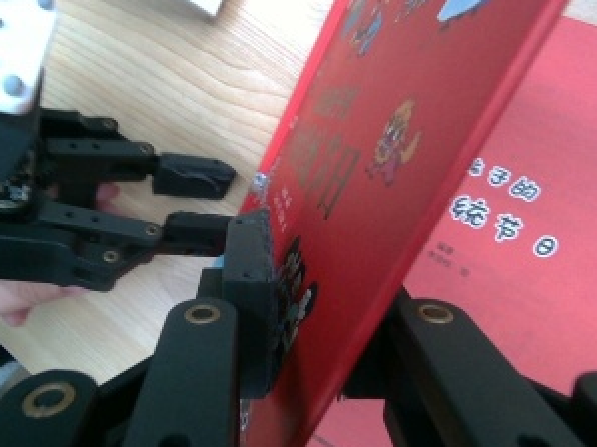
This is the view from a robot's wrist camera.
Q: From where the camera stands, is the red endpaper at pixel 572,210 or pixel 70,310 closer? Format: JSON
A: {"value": "red endpaper at pixel 572,210"}
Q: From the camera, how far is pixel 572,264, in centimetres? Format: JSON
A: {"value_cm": 19.7}
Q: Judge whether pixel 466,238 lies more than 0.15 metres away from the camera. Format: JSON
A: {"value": true}
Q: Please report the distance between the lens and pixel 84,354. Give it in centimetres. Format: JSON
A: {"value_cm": 27.8}
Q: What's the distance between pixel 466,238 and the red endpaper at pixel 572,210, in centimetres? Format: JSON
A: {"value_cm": 4.3}
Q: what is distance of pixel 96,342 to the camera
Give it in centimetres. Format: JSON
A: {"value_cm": 27.4}
